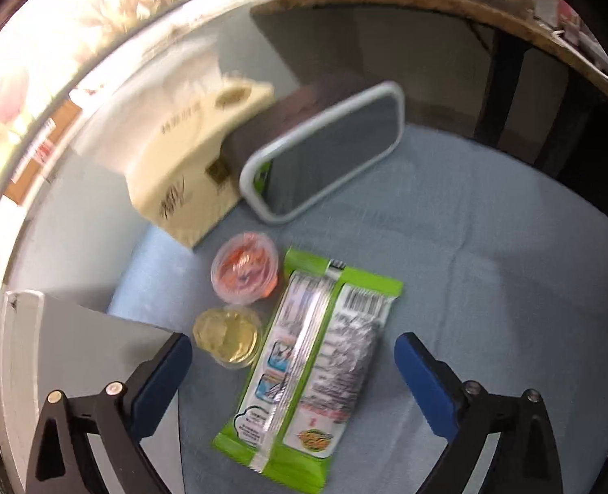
Q1. For this photo, is point (103,153) or point (491,165) closer to the camera?
A1. point (103,153)

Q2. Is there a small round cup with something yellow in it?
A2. Yes, there is.

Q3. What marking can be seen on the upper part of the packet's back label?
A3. There is a barcode of dark lines on a white background.

Q4. What is the depth value of the cream tissue box at (194,165) in inches? Leave out the unit.
A4. 6.1

Q5. Tell me the distance from the viewpoint to point (252,135). Report lengths in inches. Leave out the unit.
A5. 5.9

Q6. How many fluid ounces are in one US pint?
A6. There are 16 US fluid ounces in one US pint.

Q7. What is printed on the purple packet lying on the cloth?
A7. The packet is green, not purple.

